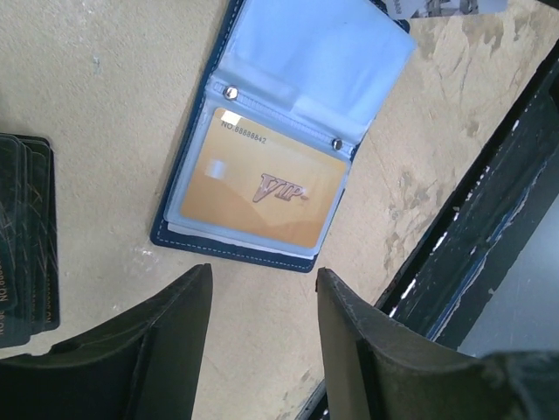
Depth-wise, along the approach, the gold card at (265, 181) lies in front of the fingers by 2.4 in.
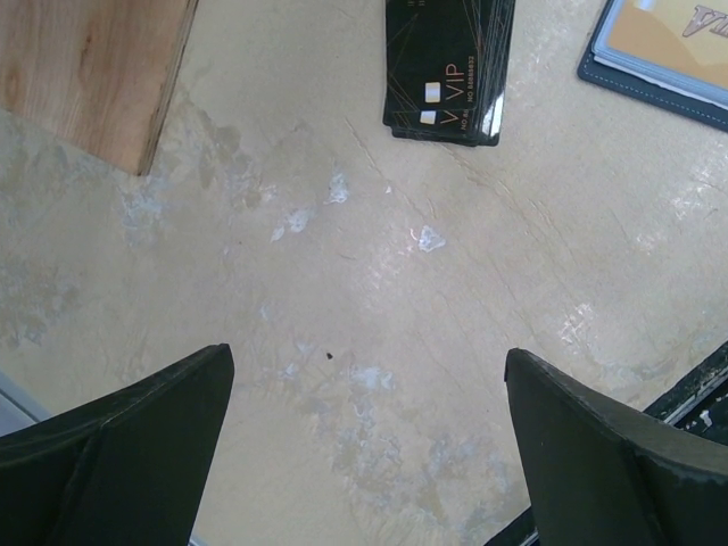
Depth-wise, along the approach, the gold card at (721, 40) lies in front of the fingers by 7.0 in.
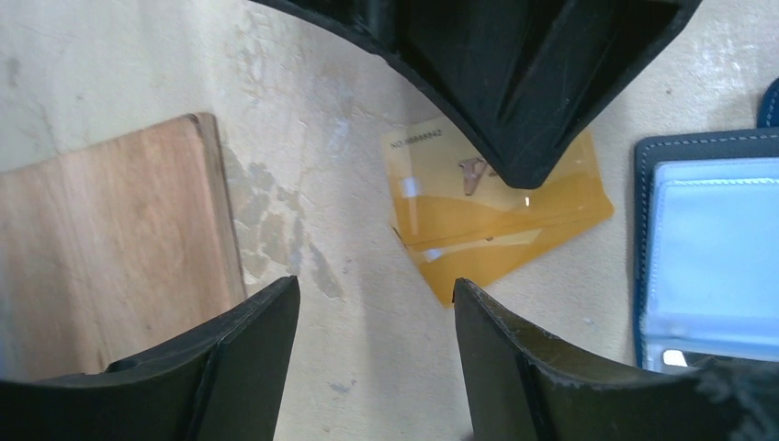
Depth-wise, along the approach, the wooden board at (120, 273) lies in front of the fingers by 2.7 in.
